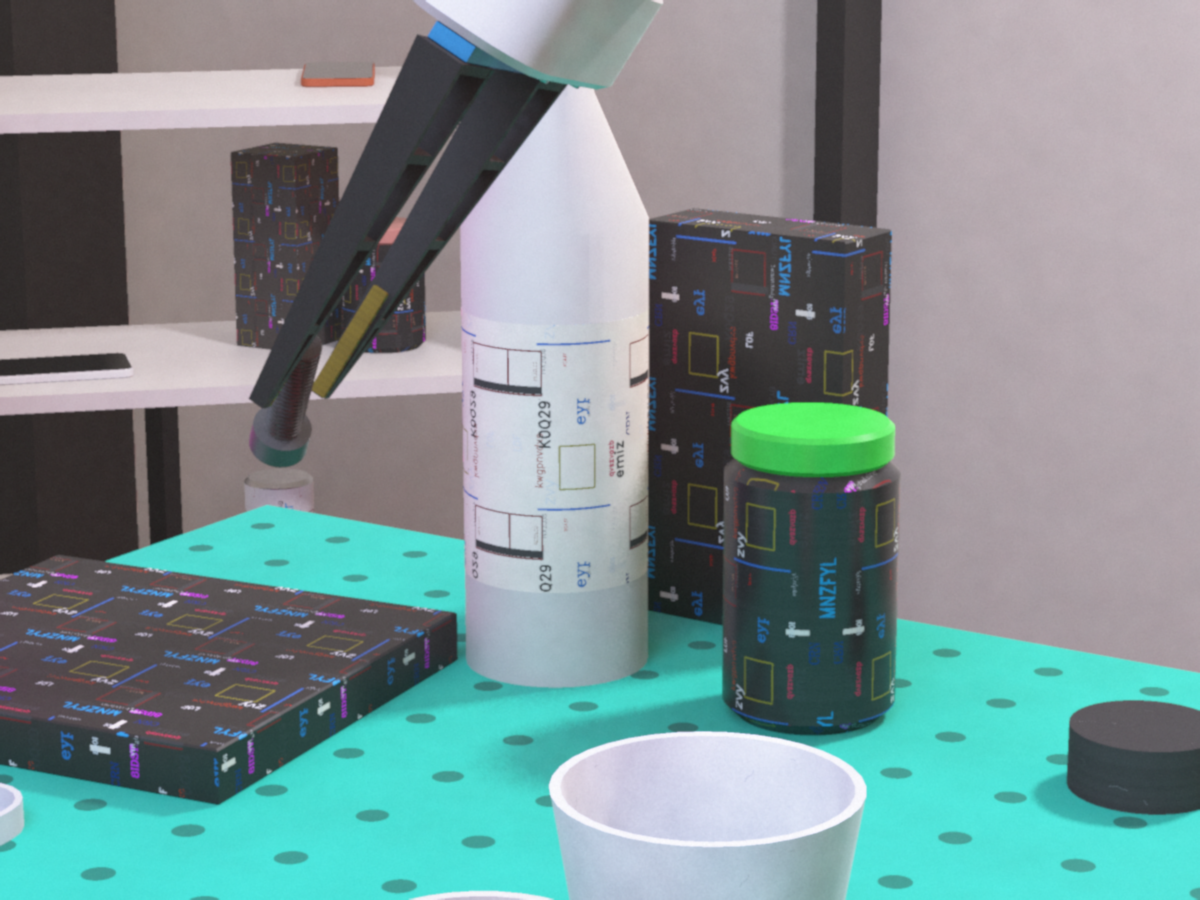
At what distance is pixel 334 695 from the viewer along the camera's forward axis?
107.5cm

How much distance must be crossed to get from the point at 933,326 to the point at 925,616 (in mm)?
406

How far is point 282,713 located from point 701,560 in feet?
0.790

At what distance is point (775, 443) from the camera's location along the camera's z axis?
1.051m

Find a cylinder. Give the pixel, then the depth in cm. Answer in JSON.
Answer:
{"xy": [1136, 756], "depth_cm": 99.4}

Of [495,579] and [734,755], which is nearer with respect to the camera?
[734,755]

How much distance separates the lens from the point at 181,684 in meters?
1.072

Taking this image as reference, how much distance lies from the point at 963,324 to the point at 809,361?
2584 mm

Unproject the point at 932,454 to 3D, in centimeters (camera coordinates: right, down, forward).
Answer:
(45.0, 0.6, 377.5)

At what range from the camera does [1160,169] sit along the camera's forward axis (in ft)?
11.532

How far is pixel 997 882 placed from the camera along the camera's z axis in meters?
0.939

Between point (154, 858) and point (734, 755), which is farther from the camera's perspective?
point (154, 858)

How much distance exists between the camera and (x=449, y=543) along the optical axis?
133.9 centimetres

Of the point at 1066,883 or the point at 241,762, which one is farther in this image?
the point at 241,762

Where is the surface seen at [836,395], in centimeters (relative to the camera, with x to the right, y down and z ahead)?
(9.8, -2.3, 115.5)

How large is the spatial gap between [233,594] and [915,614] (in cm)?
272.5

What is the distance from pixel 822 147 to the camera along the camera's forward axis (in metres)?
3.651

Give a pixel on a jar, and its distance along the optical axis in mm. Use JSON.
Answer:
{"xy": [810, 568], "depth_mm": 1056}

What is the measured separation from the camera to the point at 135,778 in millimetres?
1021
